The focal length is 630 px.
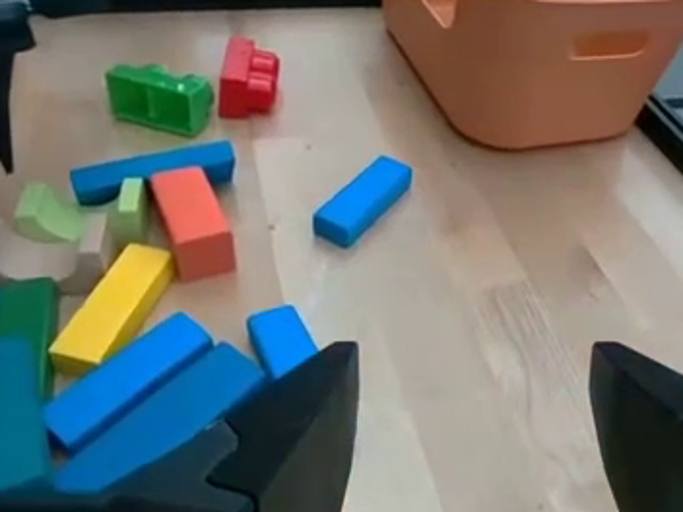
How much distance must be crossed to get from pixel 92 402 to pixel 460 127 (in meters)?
0.299

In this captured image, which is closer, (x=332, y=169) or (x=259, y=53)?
(x=332, y=169)

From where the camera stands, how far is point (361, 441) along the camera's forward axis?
283 mm

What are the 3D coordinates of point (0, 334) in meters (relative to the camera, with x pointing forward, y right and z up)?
(0.304, -0.153, -0.036)

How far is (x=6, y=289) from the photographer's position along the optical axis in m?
0.324

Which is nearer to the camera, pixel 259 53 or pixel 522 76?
pixel 522 76

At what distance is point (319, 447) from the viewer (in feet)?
0.262

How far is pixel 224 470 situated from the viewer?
64 mm

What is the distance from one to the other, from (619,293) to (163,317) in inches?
9.89

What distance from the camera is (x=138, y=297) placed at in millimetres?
321

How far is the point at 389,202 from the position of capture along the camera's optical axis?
0.392m

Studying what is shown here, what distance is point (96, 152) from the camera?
0.430 m

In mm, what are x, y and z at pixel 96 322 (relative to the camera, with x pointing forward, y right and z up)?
(310, -113, -31)

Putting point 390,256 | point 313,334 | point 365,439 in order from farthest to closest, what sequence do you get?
point 390,256, point 313,334, point 365,439

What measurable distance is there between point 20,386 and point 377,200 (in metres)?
0.207

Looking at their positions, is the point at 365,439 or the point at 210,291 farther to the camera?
the point at 210,291

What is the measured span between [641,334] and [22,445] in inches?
11.58

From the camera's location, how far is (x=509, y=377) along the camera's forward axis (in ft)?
1.007

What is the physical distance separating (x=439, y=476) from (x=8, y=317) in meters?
0.212

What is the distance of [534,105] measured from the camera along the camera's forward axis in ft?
1.337

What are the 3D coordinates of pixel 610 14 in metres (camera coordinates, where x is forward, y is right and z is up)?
(0.362, 0.162, 0.146)

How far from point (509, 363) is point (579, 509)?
7.8 centimetres

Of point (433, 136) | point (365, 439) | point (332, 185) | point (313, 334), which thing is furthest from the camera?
point (433, 136)
